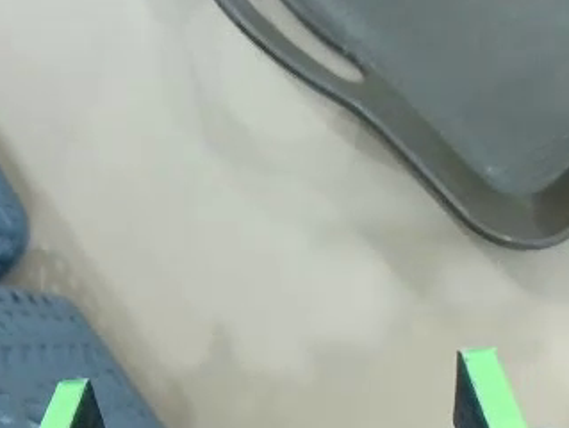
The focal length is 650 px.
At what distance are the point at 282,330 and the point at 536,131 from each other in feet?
0.444

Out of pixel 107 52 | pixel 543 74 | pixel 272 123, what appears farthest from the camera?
pixel 107 52

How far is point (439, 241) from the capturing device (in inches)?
10.37

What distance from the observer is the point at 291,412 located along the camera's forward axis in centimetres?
27.0

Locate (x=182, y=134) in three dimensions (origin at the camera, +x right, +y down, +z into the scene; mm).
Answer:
(-46, -36, 292)

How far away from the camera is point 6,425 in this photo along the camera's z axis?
0.176m

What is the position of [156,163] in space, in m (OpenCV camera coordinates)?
(-0.059, -0.023, 0.293)

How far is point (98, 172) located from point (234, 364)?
111 mm

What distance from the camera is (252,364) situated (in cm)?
27.5

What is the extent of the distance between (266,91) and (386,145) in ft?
0.191

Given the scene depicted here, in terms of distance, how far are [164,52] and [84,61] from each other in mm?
44

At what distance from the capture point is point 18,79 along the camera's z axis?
0.315 metres

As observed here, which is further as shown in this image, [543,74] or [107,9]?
[107,9]

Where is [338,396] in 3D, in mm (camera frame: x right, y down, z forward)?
(23, 77, 266)

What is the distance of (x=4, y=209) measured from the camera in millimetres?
287

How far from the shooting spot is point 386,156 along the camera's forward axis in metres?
0.271

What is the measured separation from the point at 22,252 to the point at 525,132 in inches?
9.43

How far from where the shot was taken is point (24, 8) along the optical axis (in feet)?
1.046

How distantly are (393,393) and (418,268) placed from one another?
53mm

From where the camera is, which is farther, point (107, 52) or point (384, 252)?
point (107, 52)

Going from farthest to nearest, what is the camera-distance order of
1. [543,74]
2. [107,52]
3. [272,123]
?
[107,52], [272,123], [543,74]

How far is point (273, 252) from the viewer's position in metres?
0.278
